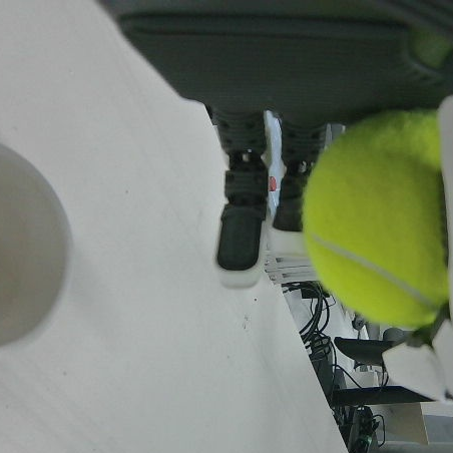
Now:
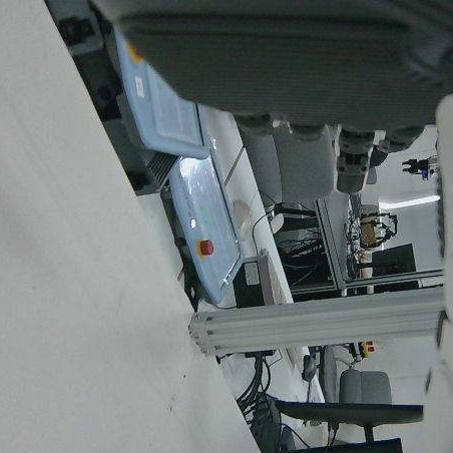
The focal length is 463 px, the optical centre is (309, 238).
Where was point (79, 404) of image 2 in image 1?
[168, 308]
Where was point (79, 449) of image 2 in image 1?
[169, 349]
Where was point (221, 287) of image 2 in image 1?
hidden
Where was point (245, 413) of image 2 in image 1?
[304, 345]
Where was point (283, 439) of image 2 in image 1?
[336, 380]
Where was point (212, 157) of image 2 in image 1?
hidden
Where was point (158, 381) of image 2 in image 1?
[233, 300]
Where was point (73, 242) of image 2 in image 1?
[159, 154]
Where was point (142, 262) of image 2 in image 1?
[218, 184]
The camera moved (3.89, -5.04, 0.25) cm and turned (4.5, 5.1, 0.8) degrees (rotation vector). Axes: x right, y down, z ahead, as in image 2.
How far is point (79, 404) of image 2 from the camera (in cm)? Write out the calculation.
Match in image 1: (168, 308)
Lens distortion: small
With the camera's turn undone = (168, 308) rotated by (-4.5, -5.1, -0.8) degrees = (120, 351)
Parallax in y = 351 - 404 = -53 px
Pixels from centre = 351 - 238 = 113 px
Depth = (focal length * move down - pixels from centre * move ahead) / parallax = (463 * (-5.04) - 113 * 0.25) / (-53) = (-2333.52 - 28.25) / (-53) = -2361.77 / (-53) = 44.6 cm
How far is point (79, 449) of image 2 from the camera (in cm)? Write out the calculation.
Match in image 1: (169, 349)
Lens distortion: small
With the camera's turn undone = (169, 349) rotated by (-4.5, -5.1, -0.8) degrees = (121, 395)
Parallax in y = 395 - 449 = -54 px
Pixels from centre = 395 - 238 = 157 px
Depth = (focal length * move down - pixels from centre * move ahead) / parallax = (463 * (-5.04) - 157 * 0.25) / (-54) = (-2333.52 - 39.25) / (-54) = -2372.77 / (-54) = 43.9 cm
